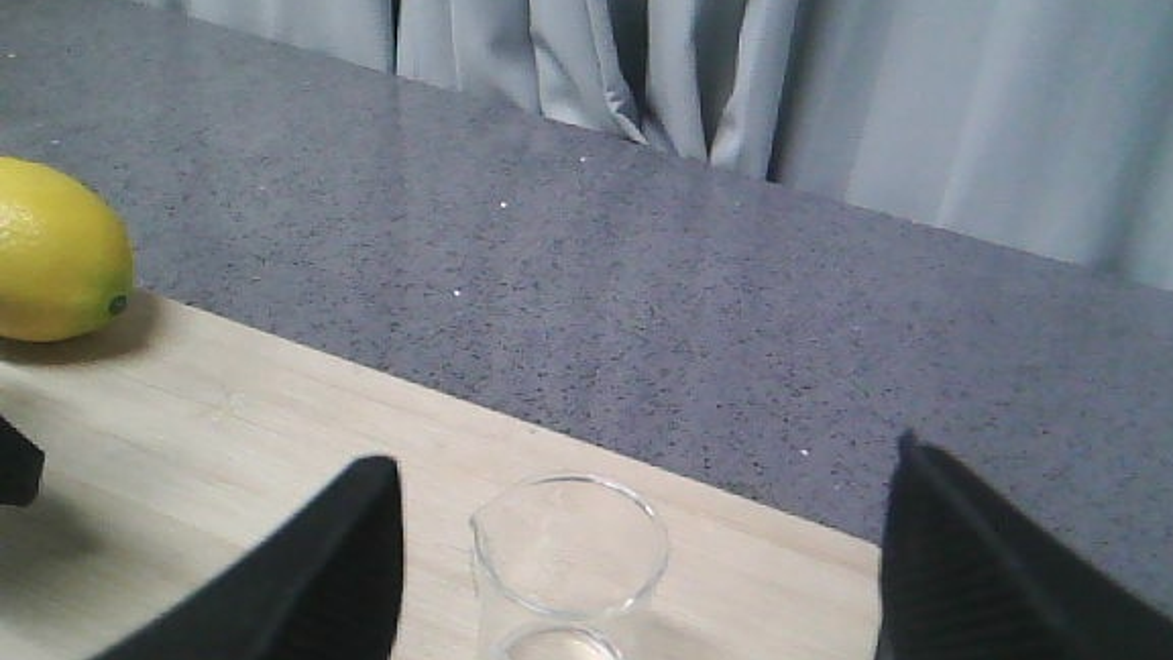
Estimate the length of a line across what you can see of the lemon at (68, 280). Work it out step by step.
Physical span ≈ 6.2 cm
Opposite edges: (68, 176), (68, 339)
Span in the image = 339 - 176 = 163 px
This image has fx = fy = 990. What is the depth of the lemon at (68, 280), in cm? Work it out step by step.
Depth = focal length × physical span / span in the image = 990 × 6.2 / 163 = 37.7 cm
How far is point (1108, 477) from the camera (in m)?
0.433
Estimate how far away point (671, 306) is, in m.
0.505
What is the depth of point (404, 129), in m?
0.651
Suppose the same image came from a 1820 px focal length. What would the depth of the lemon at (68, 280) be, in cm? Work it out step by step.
Depth = focal length × physical span / span in the image = 1820 × 6.2 / 163 = 69.2 cm
